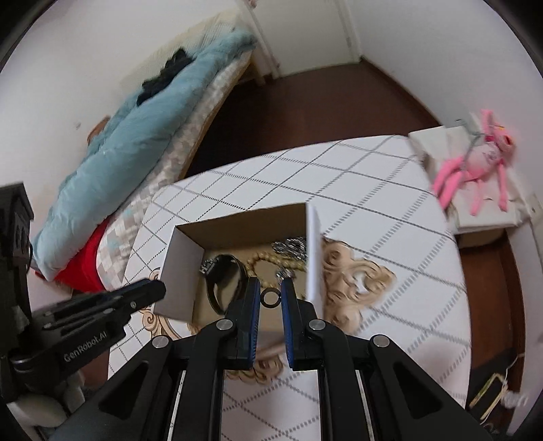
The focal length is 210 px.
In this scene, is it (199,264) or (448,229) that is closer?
(448,229)

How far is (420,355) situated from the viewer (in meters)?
0.14

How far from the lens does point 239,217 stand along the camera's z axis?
0.736 feet

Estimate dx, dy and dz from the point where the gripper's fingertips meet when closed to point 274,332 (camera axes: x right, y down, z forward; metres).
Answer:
(0.004, 0.075, 0.082)

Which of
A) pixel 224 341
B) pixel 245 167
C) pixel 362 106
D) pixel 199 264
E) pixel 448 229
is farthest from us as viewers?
pixel 362 106

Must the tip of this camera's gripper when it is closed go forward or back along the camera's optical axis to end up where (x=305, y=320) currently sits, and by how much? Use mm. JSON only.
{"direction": "back", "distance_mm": 47}

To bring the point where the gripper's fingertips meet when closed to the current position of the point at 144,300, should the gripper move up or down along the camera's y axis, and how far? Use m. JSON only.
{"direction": "down", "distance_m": 0.019}

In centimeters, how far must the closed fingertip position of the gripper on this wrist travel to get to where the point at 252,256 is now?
13.9

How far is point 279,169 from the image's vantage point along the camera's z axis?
1.099 feet

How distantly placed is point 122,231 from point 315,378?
19.21 inches

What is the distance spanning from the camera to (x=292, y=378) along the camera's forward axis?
17.8 centimetres

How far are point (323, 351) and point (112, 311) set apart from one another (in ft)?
0.36

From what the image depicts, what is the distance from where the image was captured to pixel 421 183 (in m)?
0.23

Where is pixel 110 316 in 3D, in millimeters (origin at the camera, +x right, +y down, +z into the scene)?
(-88, 47, 83)

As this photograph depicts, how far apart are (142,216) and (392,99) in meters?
1.50

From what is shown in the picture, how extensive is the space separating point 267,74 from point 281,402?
2.34 m

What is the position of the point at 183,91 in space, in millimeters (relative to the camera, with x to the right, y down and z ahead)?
(-320, -516, 601)

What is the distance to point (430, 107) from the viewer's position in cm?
71.8

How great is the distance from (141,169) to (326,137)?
905 millimetres

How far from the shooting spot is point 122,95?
162.7 cm

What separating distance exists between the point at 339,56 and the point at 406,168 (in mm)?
2072

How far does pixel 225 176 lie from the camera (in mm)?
378

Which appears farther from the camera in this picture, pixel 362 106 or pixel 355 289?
pixel 362 106

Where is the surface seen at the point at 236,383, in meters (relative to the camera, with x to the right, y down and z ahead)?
(-0.039, 0.176, 0.191)

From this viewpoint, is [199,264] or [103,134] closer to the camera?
[199,264]

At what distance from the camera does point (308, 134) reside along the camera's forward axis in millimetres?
1067

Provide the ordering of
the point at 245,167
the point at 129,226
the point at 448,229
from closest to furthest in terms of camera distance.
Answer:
the point at 448,229 < the point at 245,167 < the point at 129,226
